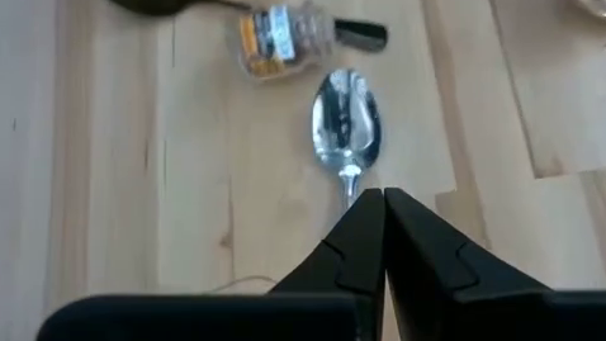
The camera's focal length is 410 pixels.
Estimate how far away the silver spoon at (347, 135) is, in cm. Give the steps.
True size ≈ 4.0 cm
Endpoints: (312, 138), (380, 133)
Size in pixels = √((380 - 312)² + (138 - 133)²) = 68 px
Depth = focal length · true size / size in pixels = 410 · 4.0 / 68 = 24.1 cm
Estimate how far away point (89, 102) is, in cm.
26.8
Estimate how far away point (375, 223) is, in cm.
8.4
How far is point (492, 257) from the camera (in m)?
0.070
